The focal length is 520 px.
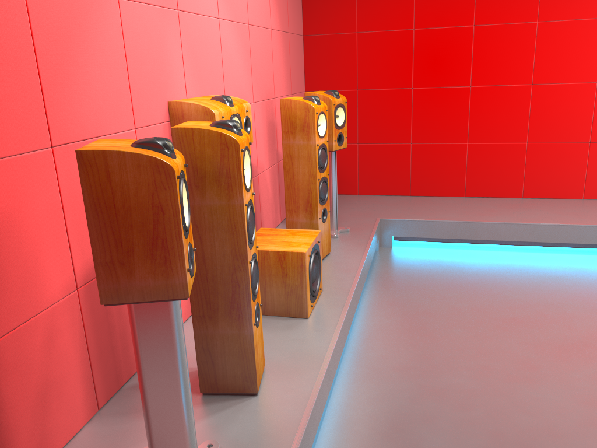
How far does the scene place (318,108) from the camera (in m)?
3.11

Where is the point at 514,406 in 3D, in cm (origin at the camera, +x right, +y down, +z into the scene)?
(95, 80, 228)

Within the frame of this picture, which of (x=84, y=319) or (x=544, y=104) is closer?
(x=84, y=319)

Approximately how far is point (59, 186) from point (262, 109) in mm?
2171

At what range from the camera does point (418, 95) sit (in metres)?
4.67

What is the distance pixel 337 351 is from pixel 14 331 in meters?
1.38

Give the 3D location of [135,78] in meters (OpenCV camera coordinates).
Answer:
(-0.67, -0.60, 2.13)

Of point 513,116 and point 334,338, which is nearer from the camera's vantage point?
point 334,338

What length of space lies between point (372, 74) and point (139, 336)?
3.83m

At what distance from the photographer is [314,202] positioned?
324 centimetres

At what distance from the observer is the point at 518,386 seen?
242 centimetres

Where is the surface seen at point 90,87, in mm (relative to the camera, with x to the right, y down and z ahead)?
(-745, -489, 1847)

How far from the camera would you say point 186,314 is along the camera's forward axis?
8.67ft

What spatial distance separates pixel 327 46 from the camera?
15.6 ft

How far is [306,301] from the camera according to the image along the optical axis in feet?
8.48

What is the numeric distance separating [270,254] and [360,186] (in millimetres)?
2647

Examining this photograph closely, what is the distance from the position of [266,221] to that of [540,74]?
8.71ft

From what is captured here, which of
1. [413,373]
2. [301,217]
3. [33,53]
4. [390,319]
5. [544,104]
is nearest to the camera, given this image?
[33,53]

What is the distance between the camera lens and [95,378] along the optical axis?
193 centimetres

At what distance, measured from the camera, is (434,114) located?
4.68m

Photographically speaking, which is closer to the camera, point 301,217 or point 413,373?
point 413,373

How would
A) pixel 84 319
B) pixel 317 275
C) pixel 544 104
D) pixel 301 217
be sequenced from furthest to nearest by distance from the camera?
pixel 544 104 > pixel 301 217 > pixel 317 275 > pixel 84 319

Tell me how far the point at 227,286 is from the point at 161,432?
54 centimetres
